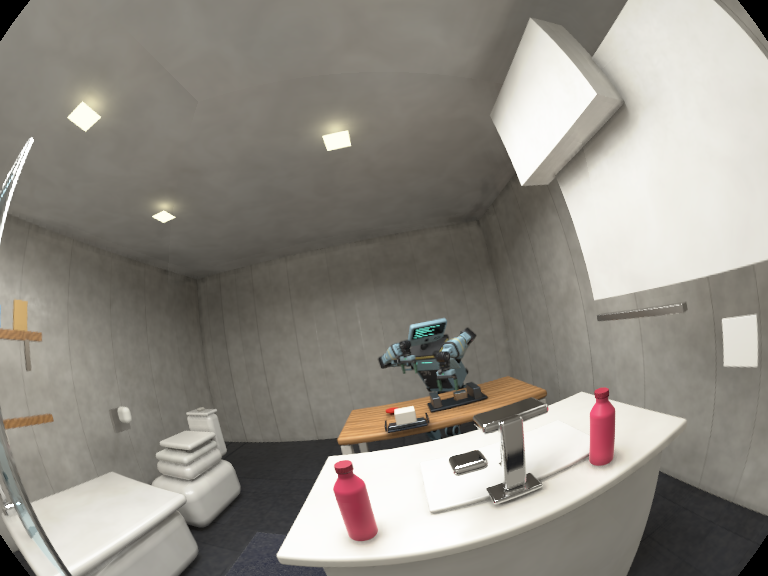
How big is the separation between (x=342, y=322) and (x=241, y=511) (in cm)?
263.6

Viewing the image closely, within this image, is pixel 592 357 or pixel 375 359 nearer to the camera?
pixel 592 357

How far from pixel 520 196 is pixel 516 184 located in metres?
0.141

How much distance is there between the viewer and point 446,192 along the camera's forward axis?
2.794m

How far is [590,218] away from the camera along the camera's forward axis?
94.5 centimetres

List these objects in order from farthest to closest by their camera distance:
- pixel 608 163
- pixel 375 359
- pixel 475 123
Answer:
pixel 375 359
pixel 475 123
pixel 608 163

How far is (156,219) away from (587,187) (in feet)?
10.359

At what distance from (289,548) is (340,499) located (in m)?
0.216

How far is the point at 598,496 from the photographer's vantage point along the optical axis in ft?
1.374

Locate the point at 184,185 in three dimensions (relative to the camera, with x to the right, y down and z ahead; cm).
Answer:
(-153.4, -78.8, 162.4)

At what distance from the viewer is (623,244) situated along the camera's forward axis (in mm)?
777

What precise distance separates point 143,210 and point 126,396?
2.030m

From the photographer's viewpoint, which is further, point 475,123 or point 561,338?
point 561,338

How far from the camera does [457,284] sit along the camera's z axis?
12.187ft

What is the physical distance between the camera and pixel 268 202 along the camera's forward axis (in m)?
2.275

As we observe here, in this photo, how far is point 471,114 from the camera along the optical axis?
62.27 inches

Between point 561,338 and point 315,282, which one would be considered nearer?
point 561,338

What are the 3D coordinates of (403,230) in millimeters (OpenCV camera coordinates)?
(272, -801, 3770)

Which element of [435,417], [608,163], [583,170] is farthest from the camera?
[435,417]

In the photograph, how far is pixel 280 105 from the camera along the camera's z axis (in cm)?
123.9

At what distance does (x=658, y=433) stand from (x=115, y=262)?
4.343 metres

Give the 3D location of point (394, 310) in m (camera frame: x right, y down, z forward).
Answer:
(0.141, 0.302, 3.685)

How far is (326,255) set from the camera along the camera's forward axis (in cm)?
382.5
